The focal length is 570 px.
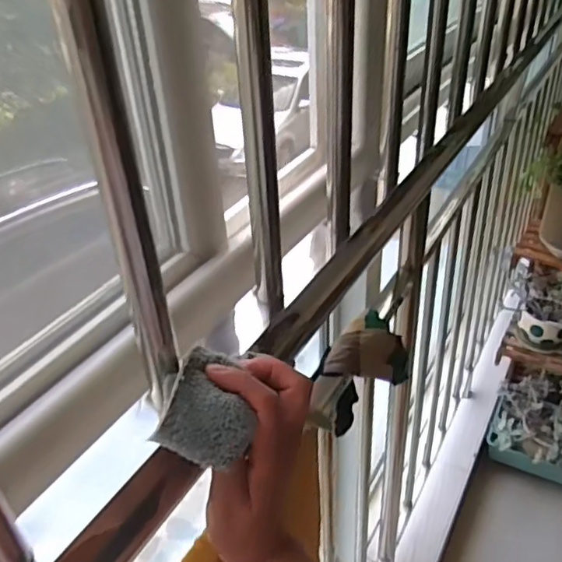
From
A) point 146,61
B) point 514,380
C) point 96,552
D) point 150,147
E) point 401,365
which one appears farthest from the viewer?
point 514,380

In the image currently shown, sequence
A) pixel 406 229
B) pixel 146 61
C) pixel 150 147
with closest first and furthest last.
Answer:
pixel 146 61, pixel 150 147, pixel 406 229

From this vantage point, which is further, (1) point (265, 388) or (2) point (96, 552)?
(1) point (265, 388)

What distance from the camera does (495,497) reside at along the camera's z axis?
1460 millimetres

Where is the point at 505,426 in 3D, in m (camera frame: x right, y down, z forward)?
(0.577, 0.375, 1.468)

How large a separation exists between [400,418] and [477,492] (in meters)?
0.68

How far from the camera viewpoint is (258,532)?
1.169ft

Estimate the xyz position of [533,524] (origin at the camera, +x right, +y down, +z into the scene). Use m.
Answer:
(0.634, 0.610, 1.432)

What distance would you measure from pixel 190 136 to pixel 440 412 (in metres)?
1.15

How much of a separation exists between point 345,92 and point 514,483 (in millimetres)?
1325

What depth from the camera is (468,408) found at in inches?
58.81

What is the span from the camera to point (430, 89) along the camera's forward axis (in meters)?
0.68

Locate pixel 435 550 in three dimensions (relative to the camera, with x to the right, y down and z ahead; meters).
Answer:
(0.341, 0.596, 1.262)

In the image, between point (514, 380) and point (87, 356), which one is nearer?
point (87, 356)

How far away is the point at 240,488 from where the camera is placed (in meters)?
0.35

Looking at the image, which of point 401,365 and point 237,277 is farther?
point 401,365

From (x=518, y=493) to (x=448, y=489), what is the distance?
0.784 ft

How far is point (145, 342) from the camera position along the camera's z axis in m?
0.33

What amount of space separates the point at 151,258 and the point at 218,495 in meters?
0.16

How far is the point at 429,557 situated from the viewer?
1.26 metres

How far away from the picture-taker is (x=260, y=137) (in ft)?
1.25

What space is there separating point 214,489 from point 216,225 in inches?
8.84

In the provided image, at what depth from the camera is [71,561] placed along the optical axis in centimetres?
29.8
